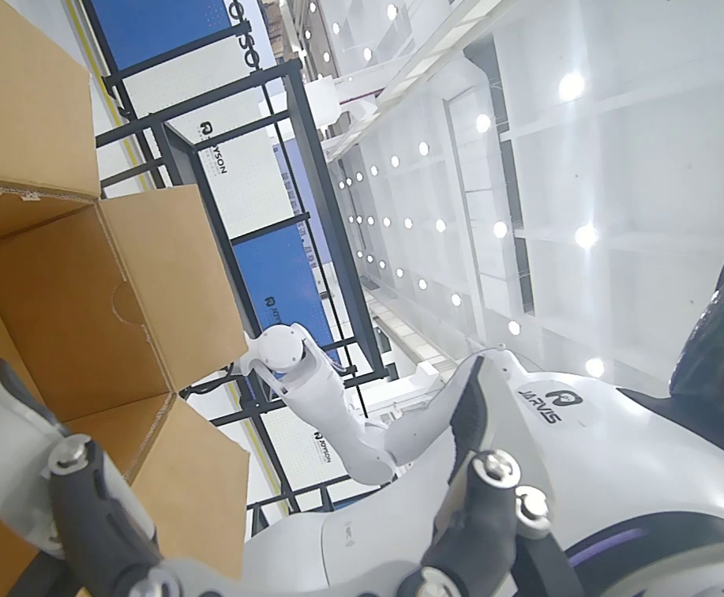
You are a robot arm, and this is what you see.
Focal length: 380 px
Point x=106, y=306 — depth? Somewhere near 0.38 m.
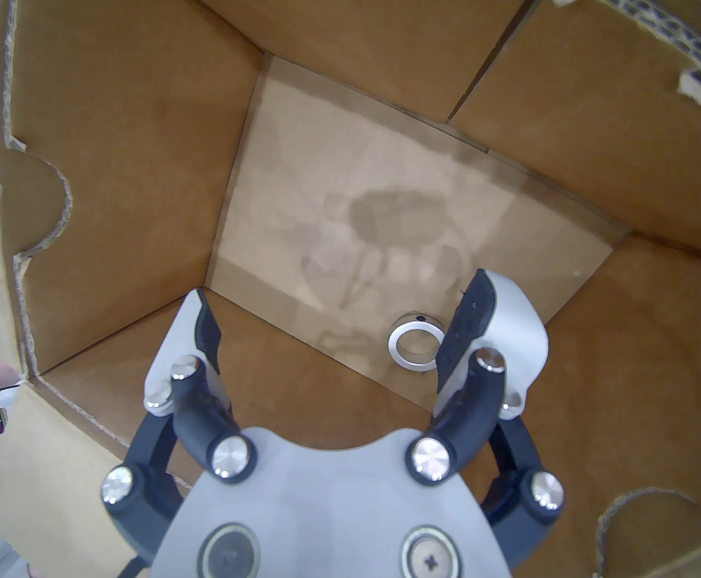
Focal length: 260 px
Point x=550, y=453 — depth? Somewhere near 0.14 m.
